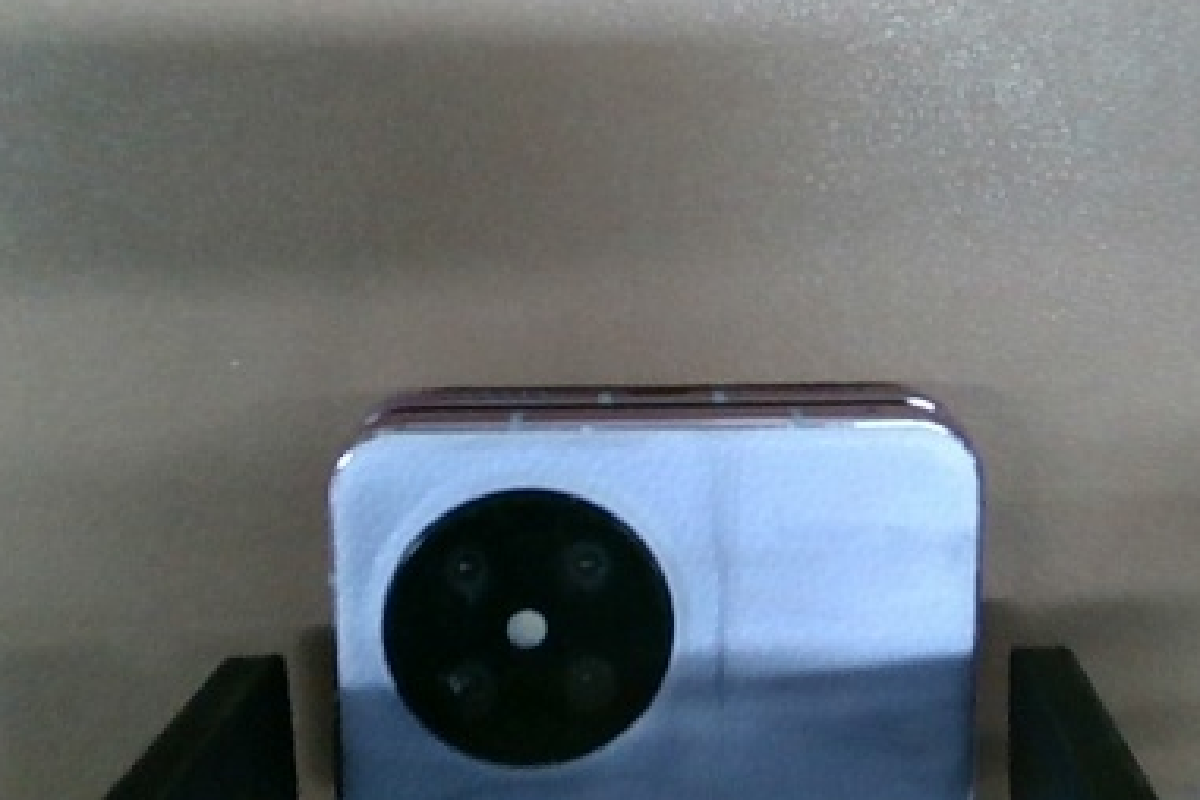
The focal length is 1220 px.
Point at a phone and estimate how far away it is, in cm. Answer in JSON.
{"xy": [656, 631], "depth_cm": 13.9}
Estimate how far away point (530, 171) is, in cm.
14.8
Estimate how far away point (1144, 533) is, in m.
0.159
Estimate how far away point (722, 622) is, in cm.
14.0
